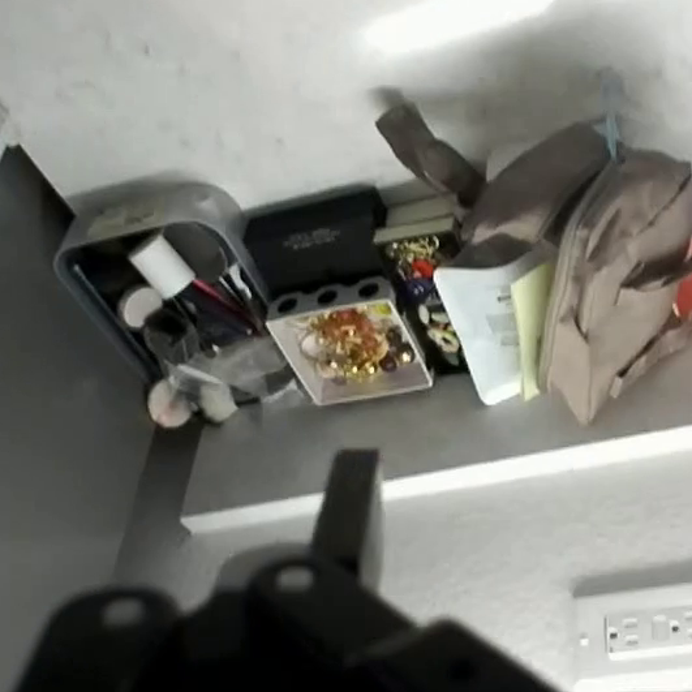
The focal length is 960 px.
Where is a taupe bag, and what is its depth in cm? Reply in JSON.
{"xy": [619, 329], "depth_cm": 69.5}
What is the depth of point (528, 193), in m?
0.67
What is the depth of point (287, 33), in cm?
69.6
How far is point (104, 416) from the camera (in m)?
0.79
